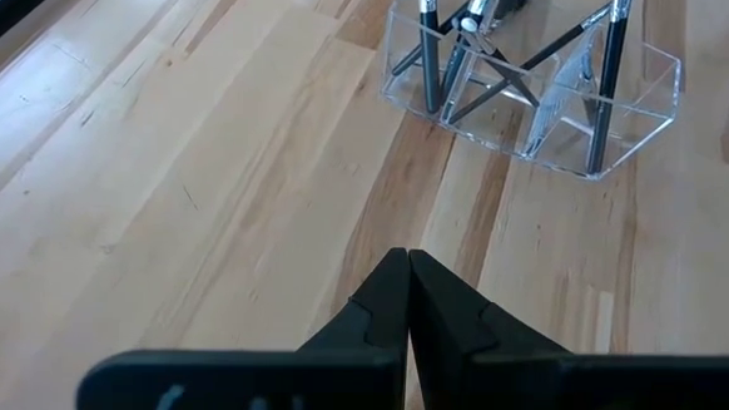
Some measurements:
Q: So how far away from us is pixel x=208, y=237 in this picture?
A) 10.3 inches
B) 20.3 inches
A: A) 10.3 inches
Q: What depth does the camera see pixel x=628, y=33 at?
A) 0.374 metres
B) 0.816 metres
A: A) 0.374 metres
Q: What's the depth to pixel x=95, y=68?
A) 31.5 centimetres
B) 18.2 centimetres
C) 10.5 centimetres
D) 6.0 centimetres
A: A) 31.5 centimetres
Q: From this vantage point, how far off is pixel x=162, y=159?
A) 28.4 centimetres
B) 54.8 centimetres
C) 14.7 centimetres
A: A) 28.4 centimetres
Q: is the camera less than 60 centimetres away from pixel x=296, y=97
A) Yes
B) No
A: A) Yes
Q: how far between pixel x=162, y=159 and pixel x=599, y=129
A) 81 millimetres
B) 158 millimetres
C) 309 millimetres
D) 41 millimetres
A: C) 309 millimetres
